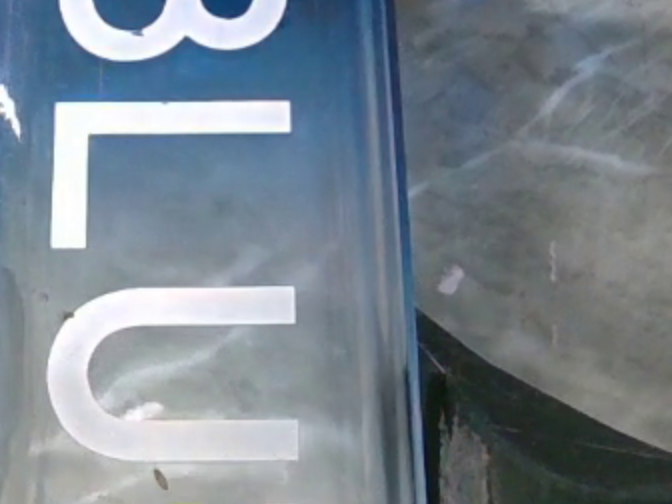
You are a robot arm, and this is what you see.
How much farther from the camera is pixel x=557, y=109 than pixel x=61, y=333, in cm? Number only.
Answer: 10.2
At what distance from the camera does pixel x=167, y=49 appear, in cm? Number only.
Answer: 10.5
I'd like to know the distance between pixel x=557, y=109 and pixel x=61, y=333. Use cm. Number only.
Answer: 13.7
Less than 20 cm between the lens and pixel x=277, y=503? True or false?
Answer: true
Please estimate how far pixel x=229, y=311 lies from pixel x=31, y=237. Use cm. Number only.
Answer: 2.5
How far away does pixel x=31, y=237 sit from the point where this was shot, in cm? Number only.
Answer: 10.0
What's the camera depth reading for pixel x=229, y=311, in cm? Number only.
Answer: 10.2
